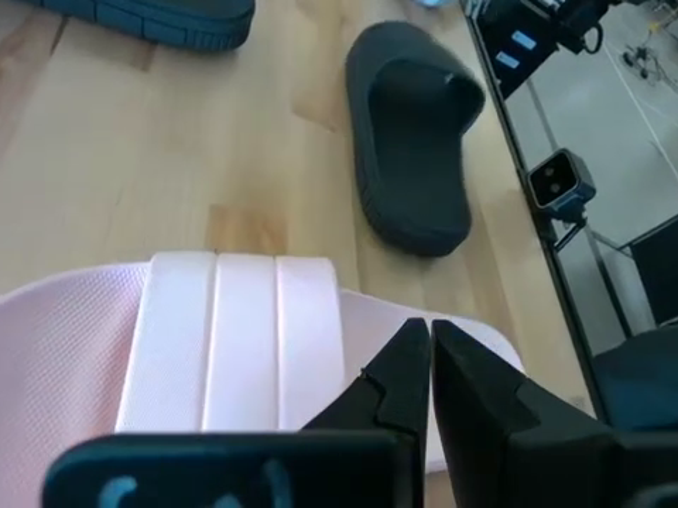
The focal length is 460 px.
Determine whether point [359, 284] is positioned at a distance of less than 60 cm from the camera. yes
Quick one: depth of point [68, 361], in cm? approx. 17.0 cm
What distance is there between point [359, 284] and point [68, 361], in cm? approx. 14.2 cm
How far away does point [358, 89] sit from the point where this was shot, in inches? approx. 12.5 in
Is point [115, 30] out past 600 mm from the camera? no
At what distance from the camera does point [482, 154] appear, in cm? approx. 39.9 cm
